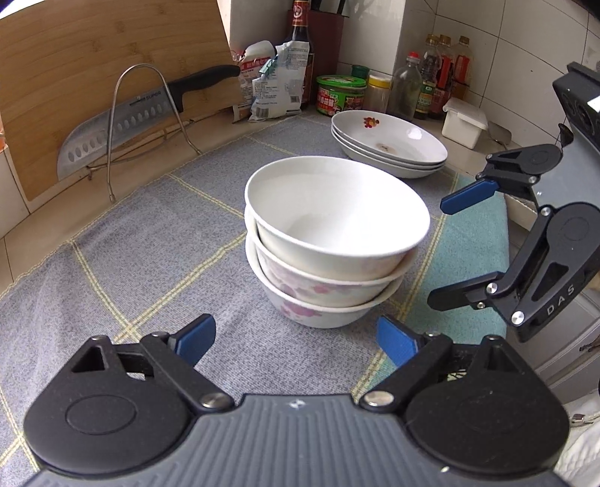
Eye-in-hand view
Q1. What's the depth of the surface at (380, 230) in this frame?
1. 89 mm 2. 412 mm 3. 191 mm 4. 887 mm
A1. 3

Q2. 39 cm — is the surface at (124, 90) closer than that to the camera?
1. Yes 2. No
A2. 1

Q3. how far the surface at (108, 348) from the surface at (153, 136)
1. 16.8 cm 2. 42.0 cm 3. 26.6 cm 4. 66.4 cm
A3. 2

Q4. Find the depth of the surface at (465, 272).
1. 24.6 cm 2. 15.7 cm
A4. 1

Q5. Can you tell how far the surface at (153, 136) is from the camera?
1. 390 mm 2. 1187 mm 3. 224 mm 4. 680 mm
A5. 1

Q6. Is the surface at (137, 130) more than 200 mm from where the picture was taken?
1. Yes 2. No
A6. 1

